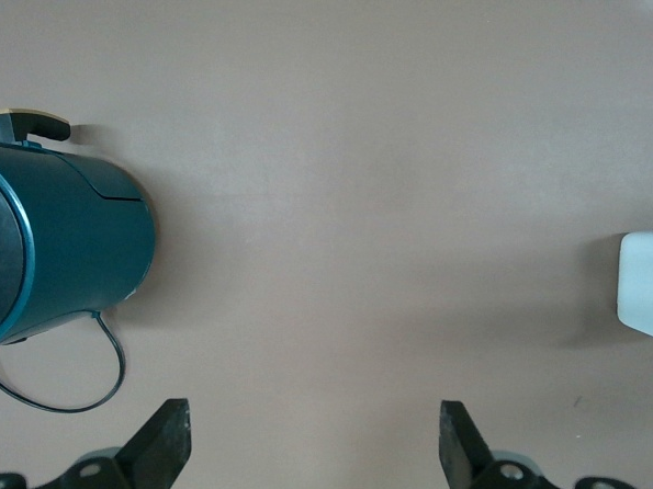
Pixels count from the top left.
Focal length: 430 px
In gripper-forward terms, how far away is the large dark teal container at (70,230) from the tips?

~11.0 inches.

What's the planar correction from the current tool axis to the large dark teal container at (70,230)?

Left 10.6 inches, up 3.0 inches.

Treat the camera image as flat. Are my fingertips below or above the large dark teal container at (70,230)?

Below.

